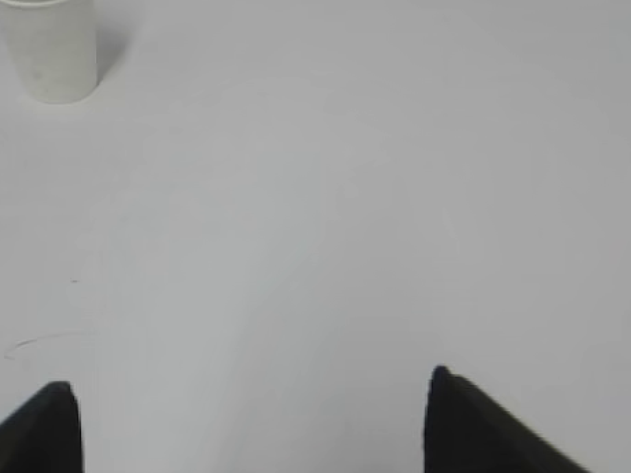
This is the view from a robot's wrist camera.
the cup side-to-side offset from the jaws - 5 inches left
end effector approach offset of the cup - 14 inches
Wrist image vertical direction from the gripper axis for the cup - up
